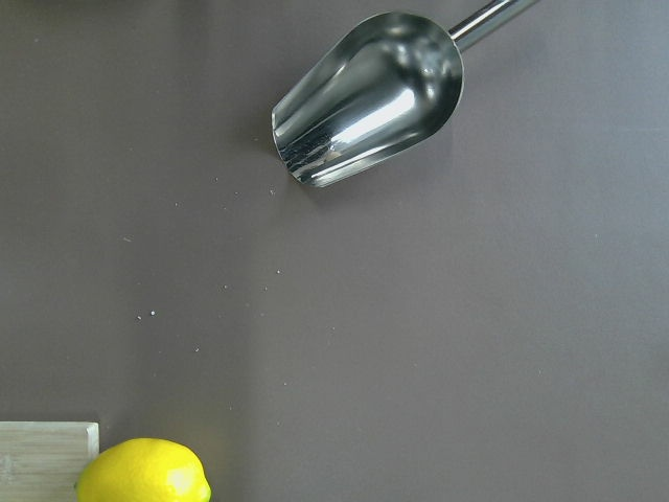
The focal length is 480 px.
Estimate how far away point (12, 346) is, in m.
0.377
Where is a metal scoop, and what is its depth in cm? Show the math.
Position in the image: (366, 98)
Edges: (355, 28), (446, 120)
Apparent size = sqrt((446 - 355)^2 + (120 - 28)^2) = 129 px
True size ≈ 9.4 cm
Distance from the camera = focal length * true size / apparent size = 480 * 9.4 / 129 = 35.0 cm
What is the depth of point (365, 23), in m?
0.347
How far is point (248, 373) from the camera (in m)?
0.378
